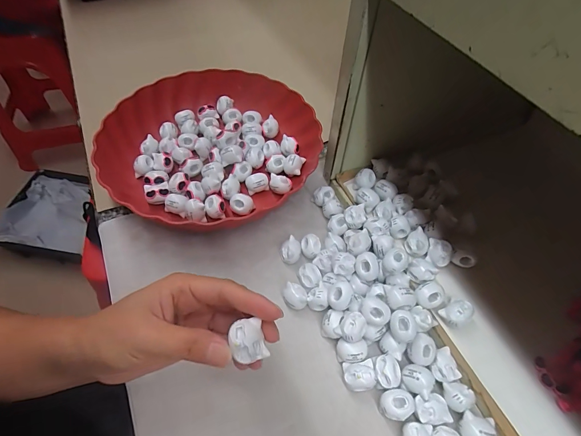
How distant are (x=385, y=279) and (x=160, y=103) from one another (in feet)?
1.12

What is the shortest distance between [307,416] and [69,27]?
92.0 cm

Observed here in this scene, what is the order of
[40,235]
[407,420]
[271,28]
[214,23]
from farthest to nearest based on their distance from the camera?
[40,235], [271,28], [214,23], [407,420]

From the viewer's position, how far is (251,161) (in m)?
0.39

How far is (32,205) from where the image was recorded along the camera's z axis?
3.792 feet

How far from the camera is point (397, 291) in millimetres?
278

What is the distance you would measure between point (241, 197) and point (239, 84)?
17.7 cm

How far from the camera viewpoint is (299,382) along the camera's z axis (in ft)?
0.90

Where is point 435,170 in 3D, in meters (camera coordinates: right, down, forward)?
(0.167, -0.054, 0.379)

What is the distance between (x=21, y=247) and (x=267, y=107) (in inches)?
41.36

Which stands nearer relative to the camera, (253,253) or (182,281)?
(182,281)

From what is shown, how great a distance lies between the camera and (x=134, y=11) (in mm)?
621

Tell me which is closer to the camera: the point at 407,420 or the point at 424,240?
the point at 407,420

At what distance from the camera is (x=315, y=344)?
29.4cm

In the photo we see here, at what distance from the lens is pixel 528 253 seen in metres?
0.44

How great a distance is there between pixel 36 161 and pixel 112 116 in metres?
1.21

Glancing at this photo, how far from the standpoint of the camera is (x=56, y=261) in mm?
1060

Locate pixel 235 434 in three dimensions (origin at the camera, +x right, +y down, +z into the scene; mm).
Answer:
(-42, 167, 252)

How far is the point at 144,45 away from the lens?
690 millimetres

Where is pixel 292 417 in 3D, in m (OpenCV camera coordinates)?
(0.002, 0.158, 0.260)

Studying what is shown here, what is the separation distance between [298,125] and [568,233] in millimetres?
388

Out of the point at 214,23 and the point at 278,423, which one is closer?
the point at 278,423

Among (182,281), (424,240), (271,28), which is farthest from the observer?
(271,28)
